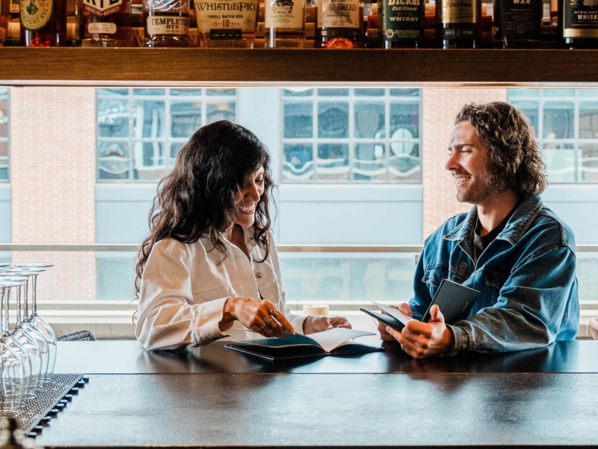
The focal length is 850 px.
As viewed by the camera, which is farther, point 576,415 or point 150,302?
point 150,302

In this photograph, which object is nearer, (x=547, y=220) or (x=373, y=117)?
(x=547, y=220)

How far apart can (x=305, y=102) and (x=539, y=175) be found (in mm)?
4780

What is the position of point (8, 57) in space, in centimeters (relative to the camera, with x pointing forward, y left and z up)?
(161, 54, 31)

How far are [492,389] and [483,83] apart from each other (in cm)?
63

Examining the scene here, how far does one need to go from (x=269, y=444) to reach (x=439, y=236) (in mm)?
1581

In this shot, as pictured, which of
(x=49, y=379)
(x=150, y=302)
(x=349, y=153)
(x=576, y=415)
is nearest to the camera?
(x=576, y=415)

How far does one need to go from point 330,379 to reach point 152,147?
6181 millimetres

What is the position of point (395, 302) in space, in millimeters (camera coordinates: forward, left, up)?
(5789, -654, -532)

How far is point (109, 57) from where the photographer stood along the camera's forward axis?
1600 mm

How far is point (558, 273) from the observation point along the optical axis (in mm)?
2380

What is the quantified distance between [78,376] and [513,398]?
3.04ft

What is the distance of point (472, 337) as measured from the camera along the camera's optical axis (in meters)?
2.14

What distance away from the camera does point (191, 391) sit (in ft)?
5.80

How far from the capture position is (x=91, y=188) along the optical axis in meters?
7.81

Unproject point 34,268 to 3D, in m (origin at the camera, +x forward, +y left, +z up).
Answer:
(1.66, 0.50, -0.08)

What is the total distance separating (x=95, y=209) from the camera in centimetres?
783

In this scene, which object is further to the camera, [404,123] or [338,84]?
[404,123]

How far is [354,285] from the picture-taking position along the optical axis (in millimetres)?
5707

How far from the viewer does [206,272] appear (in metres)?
2.56

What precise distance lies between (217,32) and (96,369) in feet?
2.80

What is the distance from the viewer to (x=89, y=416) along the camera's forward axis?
62.6 inches

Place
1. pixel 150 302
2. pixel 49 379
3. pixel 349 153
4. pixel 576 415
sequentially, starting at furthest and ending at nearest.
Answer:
pixel 349 153 > pixel 150 302 > pixel 49 379 > pixel 576 415
